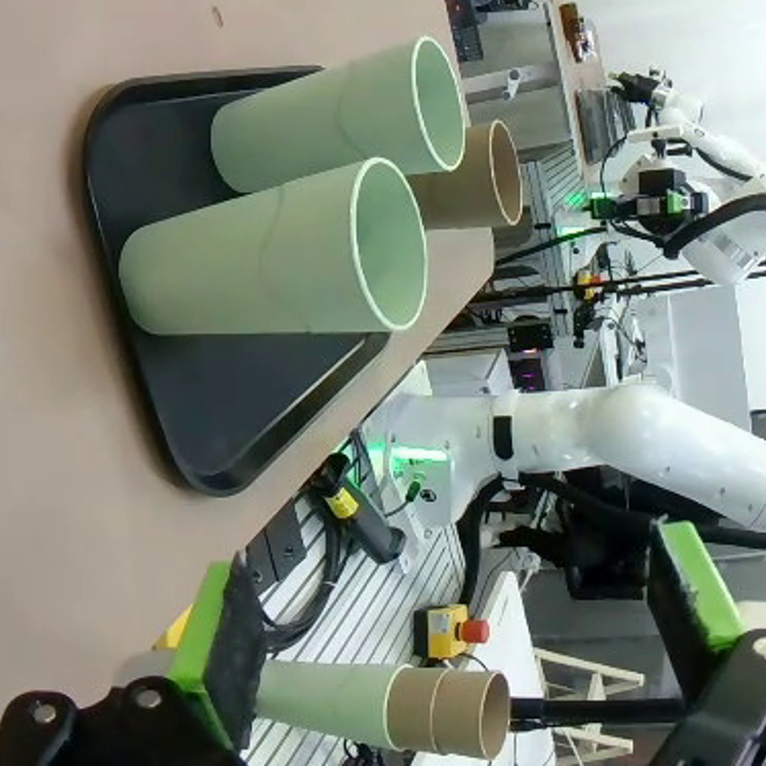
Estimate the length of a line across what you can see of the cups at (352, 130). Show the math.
Physical span ≈ 17.3 cm
Edges: (221, 173), (462, 94)
Apparent span = √((462 - 221)² + (173 - 94)²) = 254 px
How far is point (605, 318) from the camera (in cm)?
255.4
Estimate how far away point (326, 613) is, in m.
0.795
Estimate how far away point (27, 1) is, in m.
0.332
